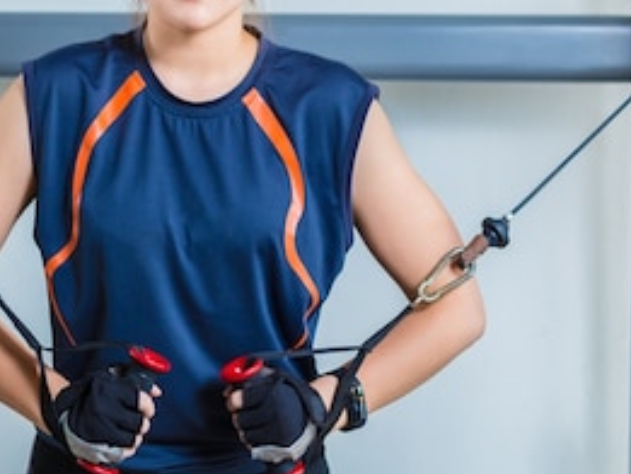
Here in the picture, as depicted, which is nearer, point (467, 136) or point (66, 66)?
point (66, 66)

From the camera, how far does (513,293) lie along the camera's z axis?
107 inches

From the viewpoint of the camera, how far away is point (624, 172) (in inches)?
107

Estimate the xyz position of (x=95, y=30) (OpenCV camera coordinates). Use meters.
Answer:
(-0.33, -0.31, 2.50)

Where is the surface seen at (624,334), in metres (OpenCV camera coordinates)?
(0.49, 0.16, 2.75)

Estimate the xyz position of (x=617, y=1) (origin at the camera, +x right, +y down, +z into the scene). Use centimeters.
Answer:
(48, -37, 269)

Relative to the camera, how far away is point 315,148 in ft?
5.75

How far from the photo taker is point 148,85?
174 cm

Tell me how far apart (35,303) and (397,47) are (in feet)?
2.32

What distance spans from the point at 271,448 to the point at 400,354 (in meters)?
0.24

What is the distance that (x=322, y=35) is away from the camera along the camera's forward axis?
2.51m

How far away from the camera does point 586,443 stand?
2.75 m

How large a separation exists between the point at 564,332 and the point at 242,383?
1.21 meters

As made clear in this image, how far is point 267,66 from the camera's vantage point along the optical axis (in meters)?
1.77

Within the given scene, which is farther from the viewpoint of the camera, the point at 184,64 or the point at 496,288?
the point at 496,288

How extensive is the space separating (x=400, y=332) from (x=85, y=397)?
0.39 metres

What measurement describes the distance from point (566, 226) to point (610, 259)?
0.09 meters

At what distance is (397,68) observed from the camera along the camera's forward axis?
2517mm

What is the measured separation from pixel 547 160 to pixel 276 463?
1.17 m

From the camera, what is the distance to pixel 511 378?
274 centimetres

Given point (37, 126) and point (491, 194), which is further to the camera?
point (491, 194)
